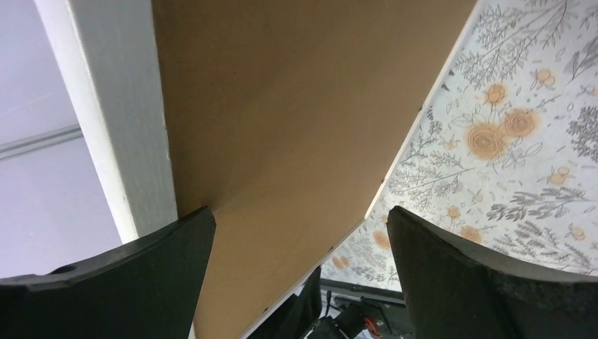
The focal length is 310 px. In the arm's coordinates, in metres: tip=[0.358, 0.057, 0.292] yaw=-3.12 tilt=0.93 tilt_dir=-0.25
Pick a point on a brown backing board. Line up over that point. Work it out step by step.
Brown backing board: at (297, 78)
Where the gripper would land: (540, 77)
Offset right in the picture ≈ -0.030 m
Offset up in the picture ≈ 0.052 m
Picture right, in the arm's axes = (cos(yaw), sin(yaw)) = (cos(-3.12), sin(-3.12)) = (-1.000, -0.022)
Picture up, in the arm's axes = (-sin(yaw), cos(yaw)) = (0.022, -1.000)
Move = offset right · picture right + offset up · picture up = -0.030 · (-1.000, -0.022) + 0.052 · (0.022, -1.000) = (0.031, -0.051) m
New position = tip + move = (0.358, 0.057) + (0.031, -0.051) = (0.389, 0.006) m
Length of the move = √(0.031² + (-0.051)²) = 0.060 m
Lined up before the move (within 0.02 m)? 0.060 ≥ 0.02, so no
